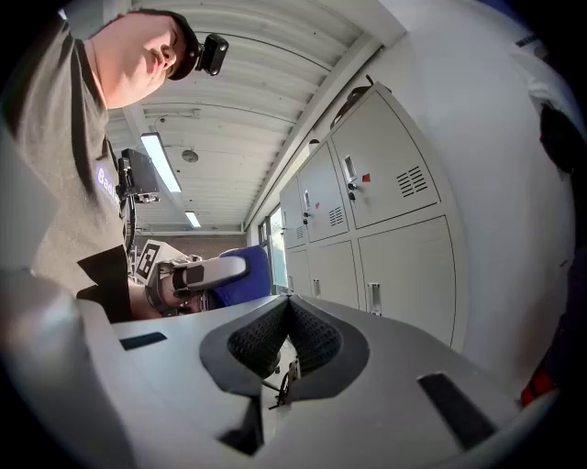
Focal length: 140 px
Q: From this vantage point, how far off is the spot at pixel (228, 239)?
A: Approximately 384.0 centimeters.
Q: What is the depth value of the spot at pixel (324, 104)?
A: I'd say 104.4 centimeters.
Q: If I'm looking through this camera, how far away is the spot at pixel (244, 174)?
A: Roughly 224.3 centimeters.
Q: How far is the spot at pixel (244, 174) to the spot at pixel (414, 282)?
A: Straight line: 253.8 centimeters.
